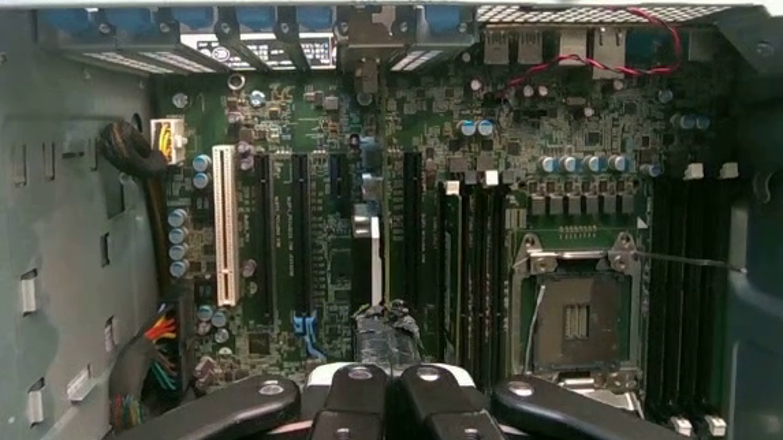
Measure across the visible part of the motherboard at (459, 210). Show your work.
True size ≈ 27.5 cm
Endpoints: (168, 210), (653, 210)
Apparent size = 653 - 168 = 485 px
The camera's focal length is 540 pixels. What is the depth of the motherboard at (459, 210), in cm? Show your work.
Distance from the camera = focal length × true size / apparent size = 540 × 27.5 / 485 = 30.6 cm
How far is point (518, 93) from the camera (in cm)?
29.7
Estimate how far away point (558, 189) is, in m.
0.304
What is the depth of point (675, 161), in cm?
30.4
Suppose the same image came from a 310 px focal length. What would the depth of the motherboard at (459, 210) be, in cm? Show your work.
Distance from the camera = focal length × true size / apparent size = 310 × 27.5 / 485 = 17.6 cm
